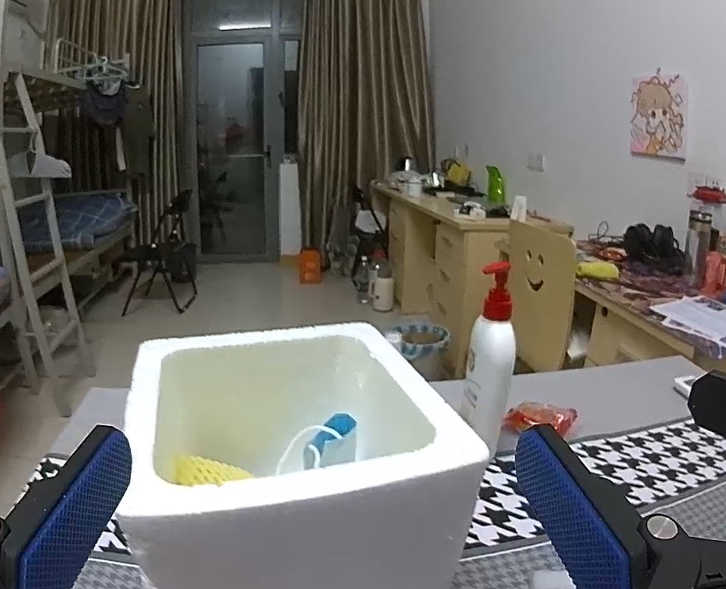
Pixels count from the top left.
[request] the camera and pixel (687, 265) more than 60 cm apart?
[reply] Yes
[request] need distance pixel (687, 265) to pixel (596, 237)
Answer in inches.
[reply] 23.3
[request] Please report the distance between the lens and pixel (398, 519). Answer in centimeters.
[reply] 19.9
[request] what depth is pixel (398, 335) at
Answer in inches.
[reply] 76.2
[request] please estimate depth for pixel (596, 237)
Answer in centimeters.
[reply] 171.0
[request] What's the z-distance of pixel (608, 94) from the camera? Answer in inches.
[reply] 63.2
